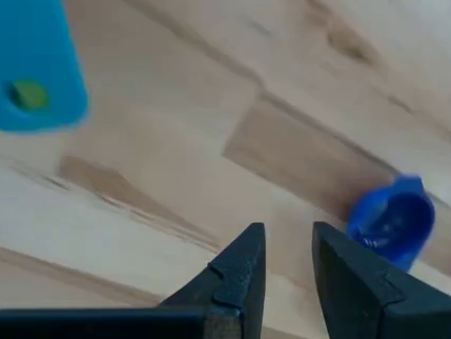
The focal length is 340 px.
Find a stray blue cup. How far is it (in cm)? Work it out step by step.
Location: (392, 221)
Endpoints: (364, 195), (429, 234)
Apparent size = sqrt((429 - 364)^2 + (234 - 195)^2) = 76 px
Actual size ≈ 4.9 cm
Depth = focal length * actual size / apparent size = 340 * 4.9 / 76 = 21.9 cm
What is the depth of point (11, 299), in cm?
17.3
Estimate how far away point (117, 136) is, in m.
0.159
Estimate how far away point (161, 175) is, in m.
0.172
